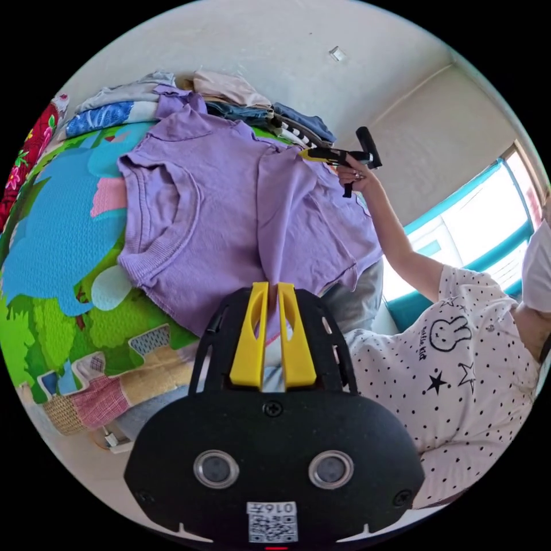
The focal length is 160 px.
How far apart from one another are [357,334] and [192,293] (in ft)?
1.821

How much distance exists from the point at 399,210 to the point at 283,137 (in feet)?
5.720

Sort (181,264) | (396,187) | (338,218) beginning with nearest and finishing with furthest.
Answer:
(181,264) → (338,218) → (396,187)

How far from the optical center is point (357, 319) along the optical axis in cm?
62.3

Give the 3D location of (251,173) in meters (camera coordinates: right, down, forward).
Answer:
(-0.062, -0.268, 0.352)

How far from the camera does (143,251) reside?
175 millimetres

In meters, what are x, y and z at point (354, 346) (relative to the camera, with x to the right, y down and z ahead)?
(0.240, 0.203, 0.440)

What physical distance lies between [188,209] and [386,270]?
2764mm

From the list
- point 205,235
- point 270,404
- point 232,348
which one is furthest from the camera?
point 205,235

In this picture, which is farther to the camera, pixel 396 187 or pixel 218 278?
pixel 396 187

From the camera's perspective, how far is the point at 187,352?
19.5 cm

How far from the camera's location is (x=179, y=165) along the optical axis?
0.251 m

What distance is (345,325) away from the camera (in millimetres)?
628

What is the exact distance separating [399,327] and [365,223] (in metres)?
2.523

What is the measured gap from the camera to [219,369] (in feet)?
0.207

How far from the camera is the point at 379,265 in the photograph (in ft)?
2.240

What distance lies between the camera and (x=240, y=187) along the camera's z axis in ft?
1.026

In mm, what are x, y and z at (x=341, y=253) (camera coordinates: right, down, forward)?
(174, -72, 412)

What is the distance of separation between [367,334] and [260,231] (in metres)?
0.486

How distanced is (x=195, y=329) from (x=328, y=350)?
0.554ft

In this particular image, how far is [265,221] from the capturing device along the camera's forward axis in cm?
28.6

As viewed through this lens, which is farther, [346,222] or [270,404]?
[346,222]

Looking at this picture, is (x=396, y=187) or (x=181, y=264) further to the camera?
(x=396, y=187)
